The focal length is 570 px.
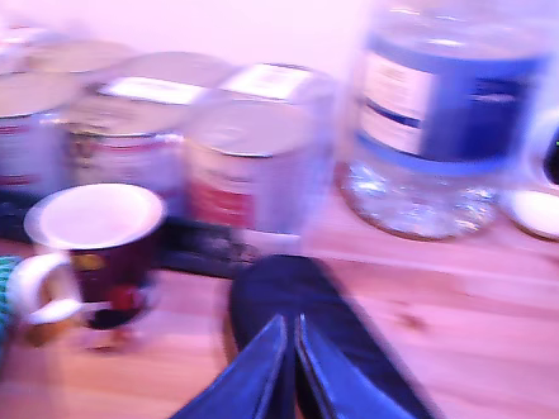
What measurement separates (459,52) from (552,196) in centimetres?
17.9

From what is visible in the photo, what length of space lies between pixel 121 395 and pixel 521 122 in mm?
374

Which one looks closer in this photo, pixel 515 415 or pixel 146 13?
pixel 515 415

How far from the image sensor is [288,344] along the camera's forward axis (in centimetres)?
11.5

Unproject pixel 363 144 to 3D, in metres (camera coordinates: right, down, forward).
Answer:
(0.076, -0.059, 0.519)

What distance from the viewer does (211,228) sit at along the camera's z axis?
0.447 m

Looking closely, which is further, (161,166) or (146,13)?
(146,13)

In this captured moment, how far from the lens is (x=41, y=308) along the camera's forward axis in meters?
0.381

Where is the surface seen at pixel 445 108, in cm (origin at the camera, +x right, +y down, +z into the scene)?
(13.0, -7.9, 45.0)

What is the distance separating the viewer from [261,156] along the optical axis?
1.340 ft

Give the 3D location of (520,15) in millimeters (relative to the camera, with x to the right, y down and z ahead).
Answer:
(173, -139, 415)

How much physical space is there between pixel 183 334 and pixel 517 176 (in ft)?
1.095

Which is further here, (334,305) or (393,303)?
(393,303)

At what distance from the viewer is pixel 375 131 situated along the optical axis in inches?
19.50

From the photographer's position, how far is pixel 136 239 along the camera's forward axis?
15.10 inches

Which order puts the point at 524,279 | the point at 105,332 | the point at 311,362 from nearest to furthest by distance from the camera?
1. the point at 311,362
2. the point at 105,332
3. the point at 524,279

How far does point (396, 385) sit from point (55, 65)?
1.363 ft

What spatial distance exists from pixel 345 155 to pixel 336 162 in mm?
17

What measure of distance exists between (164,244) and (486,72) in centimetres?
28.6

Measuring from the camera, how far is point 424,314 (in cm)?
44.9

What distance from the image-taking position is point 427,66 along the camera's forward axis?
0.441 metres

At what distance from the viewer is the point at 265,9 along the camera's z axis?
556 mm

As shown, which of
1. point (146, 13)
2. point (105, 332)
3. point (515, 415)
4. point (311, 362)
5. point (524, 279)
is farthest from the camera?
point (146, 13)
